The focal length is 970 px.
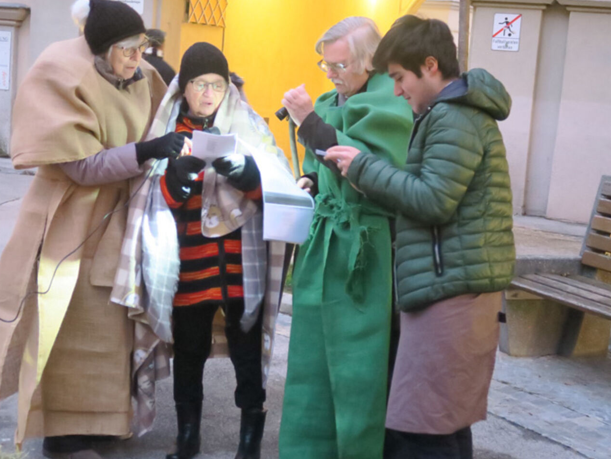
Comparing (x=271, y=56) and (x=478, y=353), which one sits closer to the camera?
(x=478, y=353)

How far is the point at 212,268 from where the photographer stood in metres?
3.64

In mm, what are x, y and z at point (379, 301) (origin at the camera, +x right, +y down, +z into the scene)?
(257, 249, 3398)

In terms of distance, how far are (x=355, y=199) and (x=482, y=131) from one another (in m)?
0.61

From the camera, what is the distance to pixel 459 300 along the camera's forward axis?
296cm

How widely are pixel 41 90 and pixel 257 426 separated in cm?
150

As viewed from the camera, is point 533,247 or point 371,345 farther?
point 533,247

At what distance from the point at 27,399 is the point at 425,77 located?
1842 mm

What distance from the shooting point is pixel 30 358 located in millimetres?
3569

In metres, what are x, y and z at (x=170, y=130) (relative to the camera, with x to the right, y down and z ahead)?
(-0.51, -0.38, 3.68)

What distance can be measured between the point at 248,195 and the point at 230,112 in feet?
1.21

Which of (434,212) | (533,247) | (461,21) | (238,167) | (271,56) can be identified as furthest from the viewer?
(271,56)

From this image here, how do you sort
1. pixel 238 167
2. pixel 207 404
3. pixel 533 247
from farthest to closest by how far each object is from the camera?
pixel 533 247 → pixel 207 404 → pixel 238 167

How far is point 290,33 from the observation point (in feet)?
47.6

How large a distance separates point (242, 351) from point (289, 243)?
47 cm

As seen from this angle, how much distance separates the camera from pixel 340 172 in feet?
11.1

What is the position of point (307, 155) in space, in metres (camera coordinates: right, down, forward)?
(0.01, -0.27, 3.63)

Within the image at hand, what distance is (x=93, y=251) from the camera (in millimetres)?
3643

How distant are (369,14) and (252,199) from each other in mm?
13949

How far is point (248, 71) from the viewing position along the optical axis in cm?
1337

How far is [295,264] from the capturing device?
3.63 meters

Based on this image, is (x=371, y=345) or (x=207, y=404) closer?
(x=371, y=345)

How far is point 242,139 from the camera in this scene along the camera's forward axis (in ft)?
12.2
